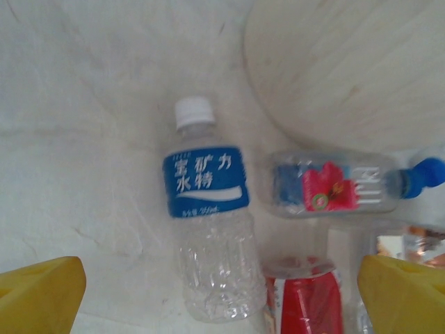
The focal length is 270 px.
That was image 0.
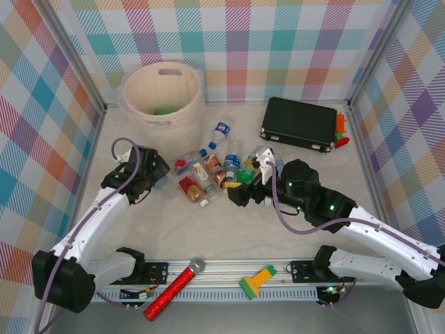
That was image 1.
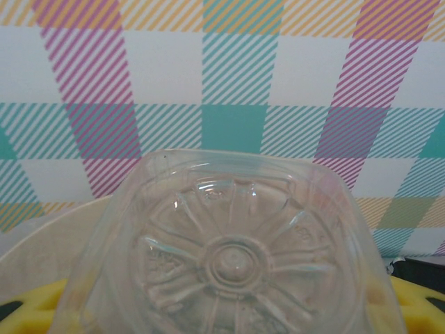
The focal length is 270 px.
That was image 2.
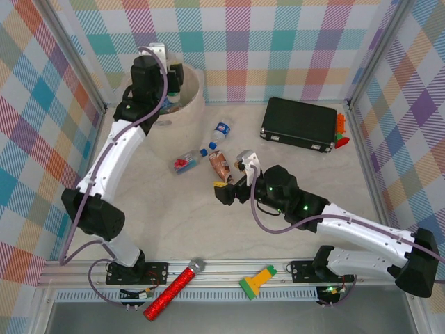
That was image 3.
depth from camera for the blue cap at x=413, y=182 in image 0 The depth is 26.2 centimeters.
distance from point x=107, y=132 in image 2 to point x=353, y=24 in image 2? About 33.3 centimeters.
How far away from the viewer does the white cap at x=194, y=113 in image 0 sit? It's 20.8 centimeters away.
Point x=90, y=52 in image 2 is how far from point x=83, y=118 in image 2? Looks like 8.9 centimeters.
